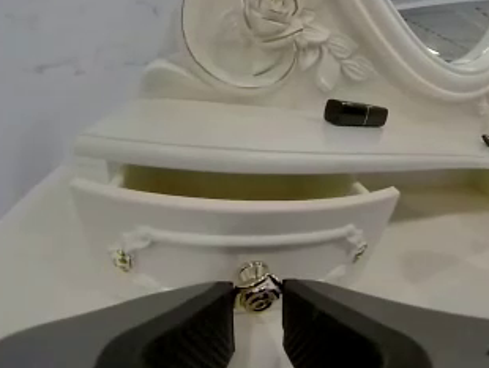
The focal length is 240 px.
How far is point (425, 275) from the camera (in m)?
0.171
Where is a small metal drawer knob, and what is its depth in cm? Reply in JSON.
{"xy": [257, 289], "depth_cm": 9.0}
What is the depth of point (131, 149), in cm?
10.7
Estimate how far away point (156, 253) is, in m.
0.086
